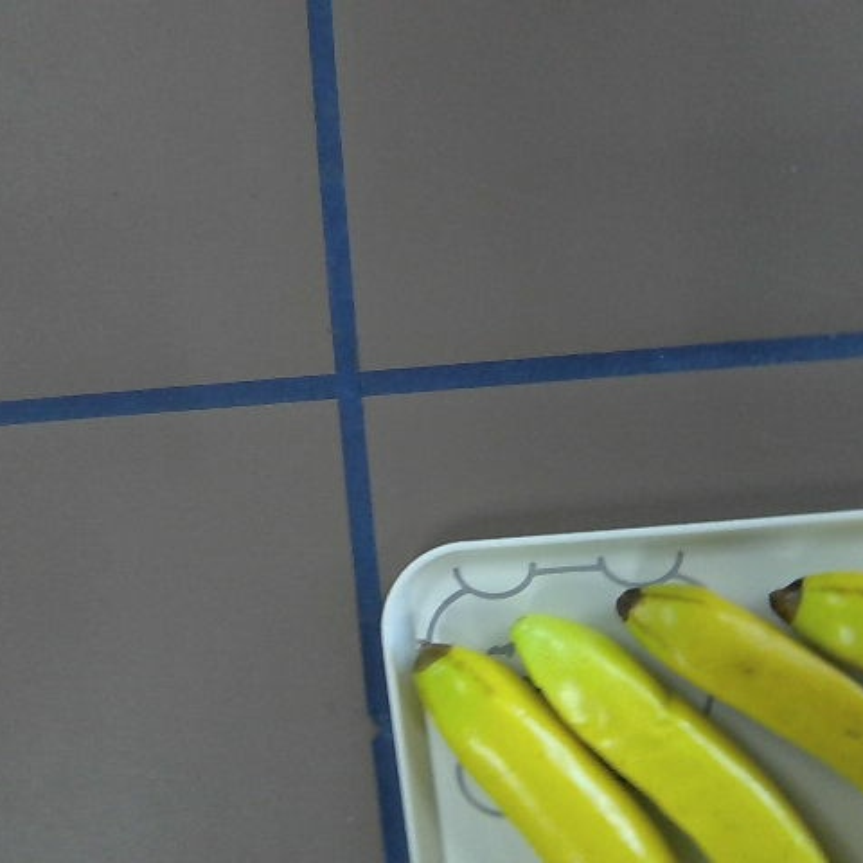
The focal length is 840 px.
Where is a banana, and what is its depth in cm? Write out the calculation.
Pixel: (671, 754)
Edges: (631, 783), (697, 712)
Apparent size = √((697 - 631)² + (783 - 712)²) = 97 px
Physical size ≈ 3.4 cm
Depth = focal length · physical size / apparent size = 840 · 3.4 / 97 = 29.4 cm
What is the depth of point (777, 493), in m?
0.313
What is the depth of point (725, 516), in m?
0.315
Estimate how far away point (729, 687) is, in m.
0.284
